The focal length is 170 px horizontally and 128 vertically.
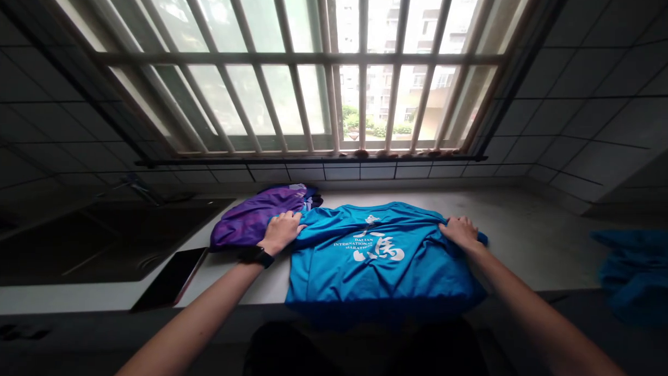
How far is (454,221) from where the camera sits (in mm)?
430

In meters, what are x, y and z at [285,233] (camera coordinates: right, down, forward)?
(-0.110, 0.139, 0.411)

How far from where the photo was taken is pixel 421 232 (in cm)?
46.6

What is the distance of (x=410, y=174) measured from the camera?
0.708m

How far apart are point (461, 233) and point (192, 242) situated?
2.467 feet

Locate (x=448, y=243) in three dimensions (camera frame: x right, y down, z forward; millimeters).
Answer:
(296, 191, 399)

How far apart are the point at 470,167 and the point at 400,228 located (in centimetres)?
50.4

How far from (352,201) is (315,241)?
0.889 ft

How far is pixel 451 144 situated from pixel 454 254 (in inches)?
24.47

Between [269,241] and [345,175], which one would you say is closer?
[269,241]

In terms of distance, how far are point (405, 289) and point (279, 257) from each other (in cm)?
30.8

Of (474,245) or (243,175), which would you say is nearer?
(474,245)

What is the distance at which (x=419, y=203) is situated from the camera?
63.6 centimetres

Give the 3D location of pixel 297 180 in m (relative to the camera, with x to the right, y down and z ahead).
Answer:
(-0.153, -0.040, 0.774)

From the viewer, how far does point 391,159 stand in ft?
2.183

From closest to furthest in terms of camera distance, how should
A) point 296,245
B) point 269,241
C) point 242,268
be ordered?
point 242,268 → point 269,241 → point 296,245

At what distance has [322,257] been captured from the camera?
17.04 inches

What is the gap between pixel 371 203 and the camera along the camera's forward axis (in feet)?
2.108

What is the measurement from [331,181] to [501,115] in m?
0.683

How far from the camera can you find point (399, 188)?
30.34 inches

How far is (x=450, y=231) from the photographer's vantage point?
0.407 metres

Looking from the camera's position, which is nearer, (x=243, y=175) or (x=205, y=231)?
(x=205, y=231)

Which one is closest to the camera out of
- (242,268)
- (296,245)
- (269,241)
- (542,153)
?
(242,268)
